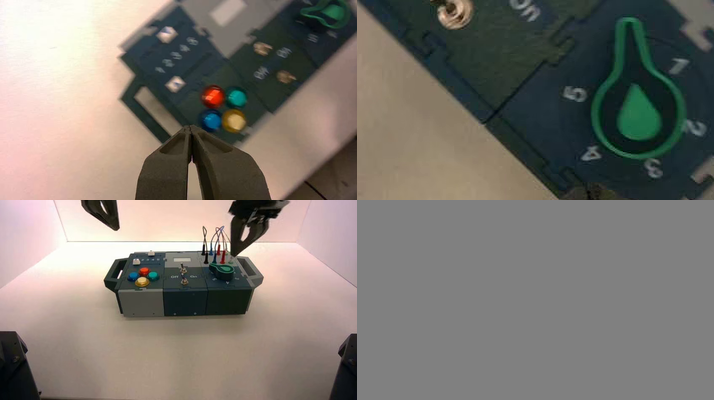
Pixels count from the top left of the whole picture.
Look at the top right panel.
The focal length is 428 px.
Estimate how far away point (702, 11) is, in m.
0.208
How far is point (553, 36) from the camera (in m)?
0.215
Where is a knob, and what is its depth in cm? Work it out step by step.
Pixel: (637, 98)
Endpoints: (604, 80), (684, 105)
Apparent span = √((684 - 604)² + (105 - 80)²) = 84 px
Actual span ≈ 3.8 cm
Distance from the camera = focal length · actual span / apparent span = 428 · 3.8 / 84 = 19.4 cm
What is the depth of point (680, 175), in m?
0.217
